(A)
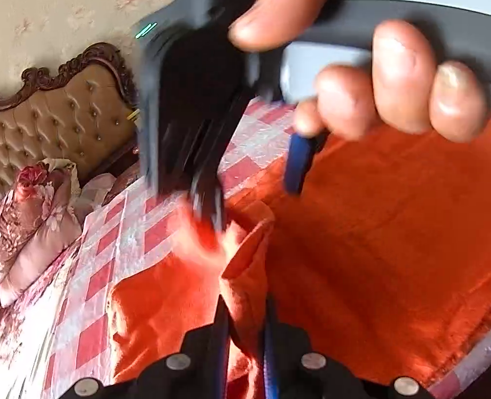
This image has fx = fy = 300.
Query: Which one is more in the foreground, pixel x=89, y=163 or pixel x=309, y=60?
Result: Pixel x=309, y=60.
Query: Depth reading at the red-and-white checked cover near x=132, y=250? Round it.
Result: Around 36 cm.
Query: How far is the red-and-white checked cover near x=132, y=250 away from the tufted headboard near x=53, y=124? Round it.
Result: Around 135 cm.
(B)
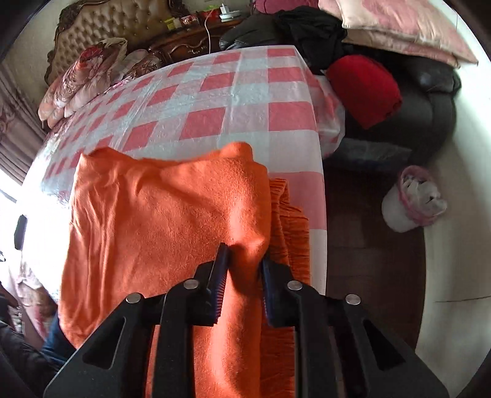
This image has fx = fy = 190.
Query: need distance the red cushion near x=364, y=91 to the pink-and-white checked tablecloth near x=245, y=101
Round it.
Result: Around 34 cm.
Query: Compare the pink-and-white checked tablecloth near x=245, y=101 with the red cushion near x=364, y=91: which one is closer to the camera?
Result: The pink-and-white checked tablecloth.
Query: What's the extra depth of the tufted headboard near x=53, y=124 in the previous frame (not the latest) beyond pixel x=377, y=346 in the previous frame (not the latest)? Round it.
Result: Around 117 cm.
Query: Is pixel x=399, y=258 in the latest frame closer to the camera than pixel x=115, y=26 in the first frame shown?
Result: Yes.
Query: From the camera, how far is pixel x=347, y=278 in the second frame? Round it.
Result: Around 62 cm.
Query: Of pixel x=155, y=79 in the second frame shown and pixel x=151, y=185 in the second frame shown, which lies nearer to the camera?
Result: Pixel x=151, y=185 in the second frame shown.
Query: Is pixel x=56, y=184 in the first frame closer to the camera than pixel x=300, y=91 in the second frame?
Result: No.
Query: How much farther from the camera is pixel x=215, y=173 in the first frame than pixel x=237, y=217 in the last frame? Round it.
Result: 4 cm.
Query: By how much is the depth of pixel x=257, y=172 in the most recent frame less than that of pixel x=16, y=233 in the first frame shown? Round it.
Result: 78 cm.
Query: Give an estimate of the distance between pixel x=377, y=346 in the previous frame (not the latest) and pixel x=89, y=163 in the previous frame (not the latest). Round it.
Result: Around 158 cm.
